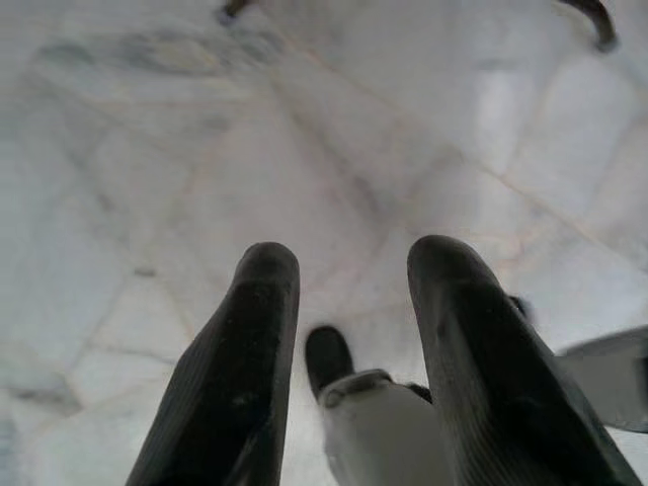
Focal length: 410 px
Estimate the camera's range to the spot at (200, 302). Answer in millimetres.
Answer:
633mm
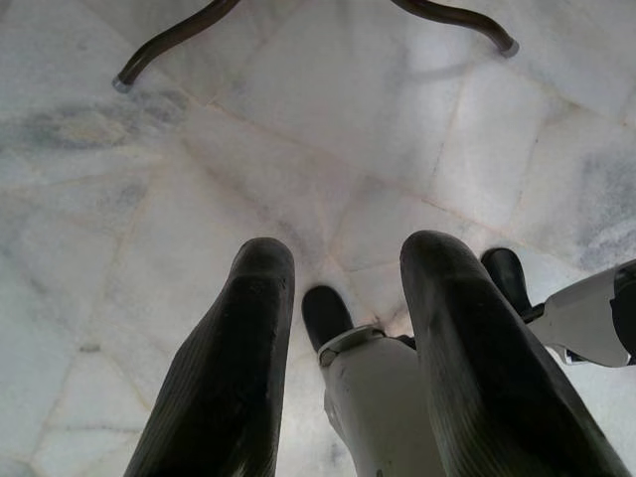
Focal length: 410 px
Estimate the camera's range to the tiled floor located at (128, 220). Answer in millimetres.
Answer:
640mm
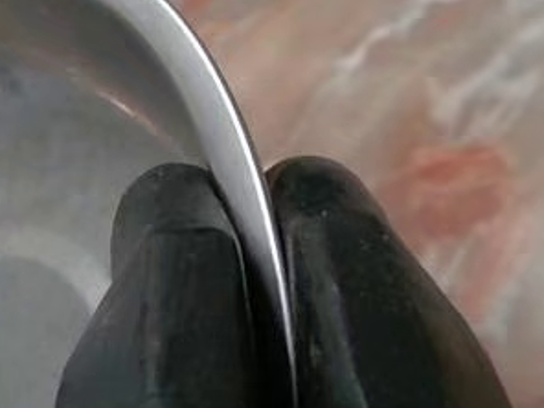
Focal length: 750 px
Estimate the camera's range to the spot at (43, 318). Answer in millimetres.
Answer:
144mm
